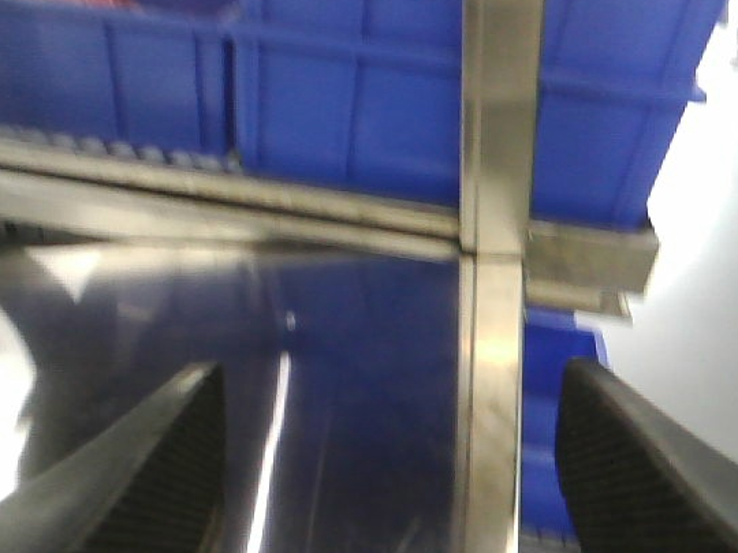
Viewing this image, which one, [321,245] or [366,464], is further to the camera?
[321,245]

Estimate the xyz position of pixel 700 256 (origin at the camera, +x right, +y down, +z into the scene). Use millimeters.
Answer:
(1030, -64, 2086)

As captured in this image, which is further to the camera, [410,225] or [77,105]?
[77,105]

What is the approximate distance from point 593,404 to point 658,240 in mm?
615

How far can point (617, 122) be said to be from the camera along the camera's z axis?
659 millimetres

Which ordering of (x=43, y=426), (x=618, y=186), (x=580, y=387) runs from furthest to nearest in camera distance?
(x=618, y=186)
(x=43, y=426)
(x=580, y=387)

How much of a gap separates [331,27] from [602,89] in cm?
26.8

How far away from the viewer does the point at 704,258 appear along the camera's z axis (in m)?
2.08

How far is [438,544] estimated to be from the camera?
386 millimetres

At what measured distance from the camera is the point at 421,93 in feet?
2.20

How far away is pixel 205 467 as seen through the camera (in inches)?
3.50

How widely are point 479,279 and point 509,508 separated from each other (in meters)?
0.26

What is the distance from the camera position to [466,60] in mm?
563

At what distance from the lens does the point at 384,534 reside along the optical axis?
0.39m

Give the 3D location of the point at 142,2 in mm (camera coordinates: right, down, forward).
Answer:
(-340, -415, 1019)

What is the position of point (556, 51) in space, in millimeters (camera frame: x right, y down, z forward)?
(179, -215, 632)

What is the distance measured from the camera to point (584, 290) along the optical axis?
0.73 metres

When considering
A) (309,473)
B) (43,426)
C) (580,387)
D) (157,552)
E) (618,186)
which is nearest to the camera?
(157,552)

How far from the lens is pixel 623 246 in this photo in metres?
0.68

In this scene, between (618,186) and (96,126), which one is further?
(96,126)

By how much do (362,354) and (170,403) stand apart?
442 millimetres

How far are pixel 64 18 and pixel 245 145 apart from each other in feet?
0.76

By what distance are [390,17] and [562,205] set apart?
0.880 feet
